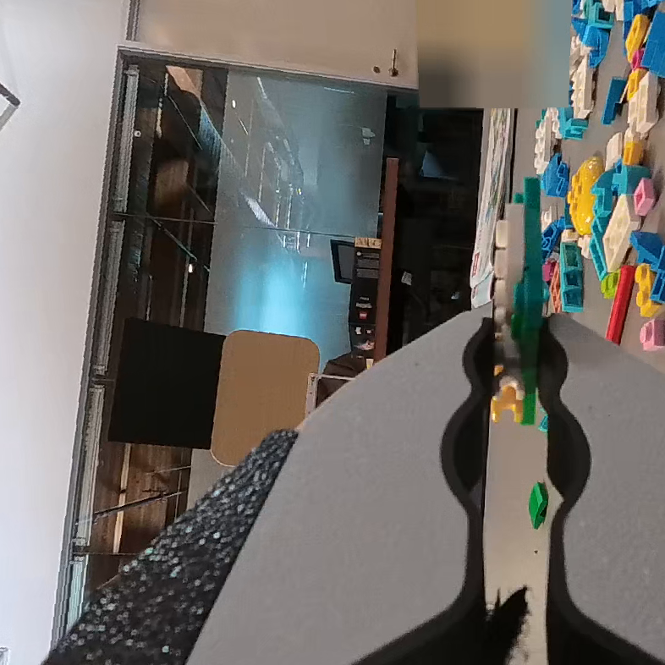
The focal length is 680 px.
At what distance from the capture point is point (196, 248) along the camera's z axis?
429.7cm

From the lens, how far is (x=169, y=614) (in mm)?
75

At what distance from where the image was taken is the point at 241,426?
5.855 feet

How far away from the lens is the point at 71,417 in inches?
162.32

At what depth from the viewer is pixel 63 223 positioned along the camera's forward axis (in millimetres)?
4273

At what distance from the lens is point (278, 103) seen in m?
4.355

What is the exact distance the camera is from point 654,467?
0.265 ft

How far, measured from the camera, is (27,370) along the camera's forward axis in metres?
4.172

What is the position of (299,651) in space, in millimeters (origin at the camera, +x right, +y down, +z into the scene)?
(-3, 31, 68)

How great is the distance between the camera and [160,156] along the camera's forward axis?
4.376 meters
